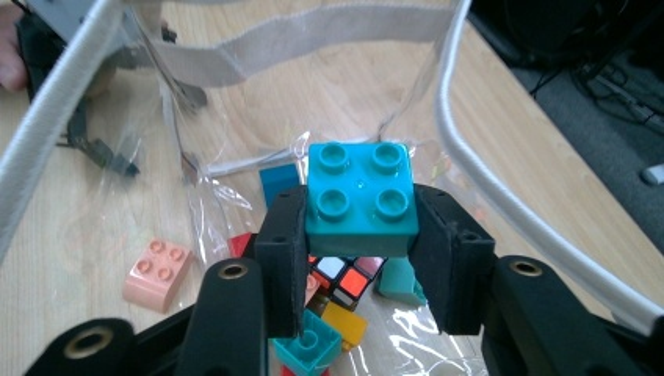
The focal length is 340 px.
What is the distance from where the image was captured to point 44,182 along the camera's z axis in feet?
0.933

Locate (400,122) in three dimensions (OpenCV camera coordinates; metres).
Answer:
(0.076, -0.073, 0.380)

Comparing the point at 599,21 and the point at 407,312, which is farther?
the point at 599,21

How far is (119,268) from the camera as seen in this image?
0.262 m

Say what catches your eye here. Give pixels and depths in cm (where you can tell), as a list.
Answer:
- pink brick (158, 271): 24.5 cm
- teal four-stud brick (359, 198)
- cube (345, 278): 22.8 cm

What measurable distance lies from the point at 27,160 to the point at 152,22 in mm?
70

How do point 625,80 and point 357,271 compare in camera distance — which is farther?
point 625,80

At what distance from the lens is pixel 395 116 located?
1.255ft

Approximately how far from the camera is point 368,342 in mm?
266

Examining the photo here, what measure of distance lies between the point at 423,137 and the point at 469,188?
74mm

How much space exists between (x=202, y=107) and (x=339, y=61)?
0.169 meters

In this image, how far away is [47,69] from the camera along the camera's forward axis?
0.793 ft

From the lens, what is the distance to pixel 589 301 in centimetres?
31.4

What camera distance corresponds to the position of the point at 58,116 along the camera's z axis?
0.102 metres

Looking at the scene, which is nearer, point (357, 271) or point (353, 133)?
point (357, 271)

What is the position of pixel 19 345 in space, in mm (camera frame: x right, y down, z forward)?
(-211, 106, 230)

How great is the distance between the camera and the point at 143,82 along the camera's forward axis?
0.338m

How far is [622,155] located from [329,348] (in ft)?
5.334
